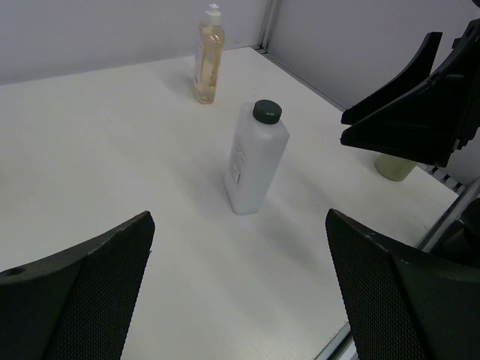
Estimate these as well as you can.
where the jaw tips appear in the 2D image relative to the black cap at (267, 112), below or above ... below
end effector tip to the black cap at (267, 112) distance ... 24.1 cm
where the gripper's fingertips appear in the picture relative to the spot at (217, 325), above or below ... above
